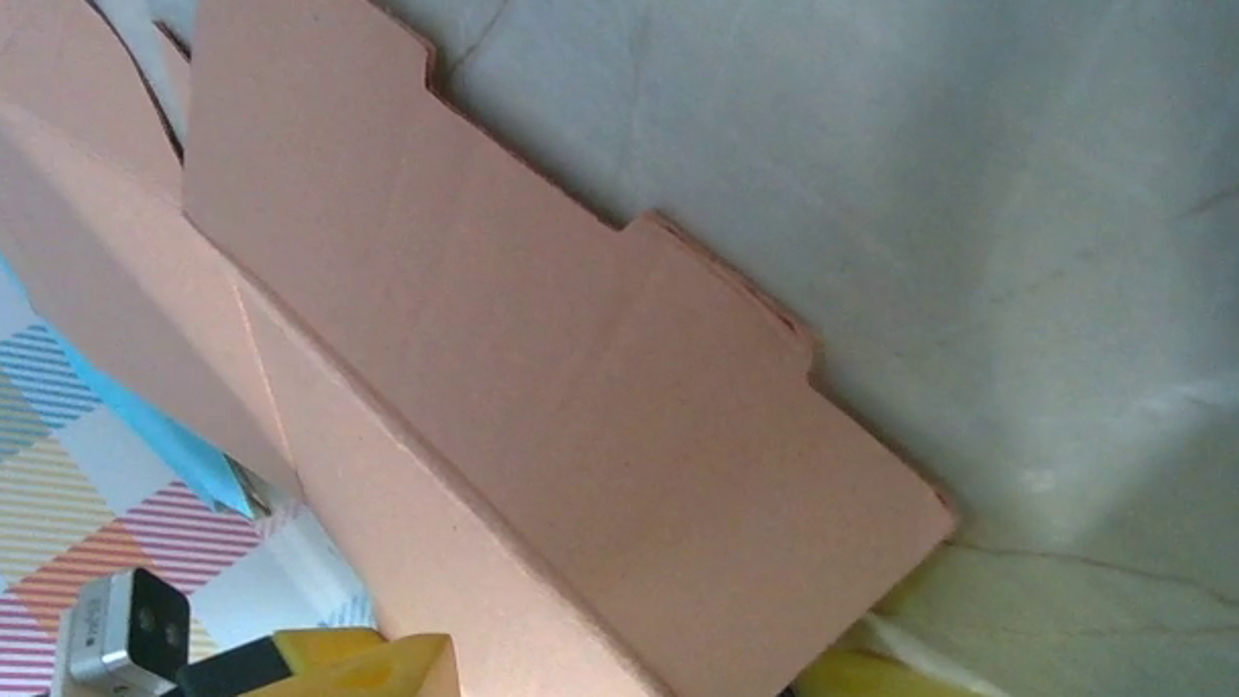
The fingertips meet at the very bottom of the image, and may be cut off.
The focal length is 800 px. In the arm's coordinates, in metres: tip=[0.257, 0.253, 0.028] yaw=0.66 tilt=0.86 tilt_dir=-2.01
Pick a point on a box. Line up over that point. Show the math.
Box: at (571, 453)
Spot straight below the gripper: (695, 584)
Error right in the picture ~ -0.009 m
Error up in the picture ~ 0.028 m
Picture right, in the arm's axes = (cos(yaw), sin(yaw)) = (cos(0.66), sin(0.66)) = (0.790, 0.613)
Picture up, in the arm's axes = (-sin(yaw), cos(yaw)) = (-0.613, 0.790)
Move = error right * picture right + error up * picture up = -0.009 * (0.790, 0.613) + 0.028 * (-0.613, 0.790) = (-0.024, 0.017) m
Goal = tip + move = (0.257, 0.253) + (-0.024, 0.017) = (0.233, 0.270) m
Length of the move = sqrt((-0.024)**2 + 0.017**2) = 0.029 m
Lined up to begin with (within 0.02 m)? 0.029 >= 0.02, so no
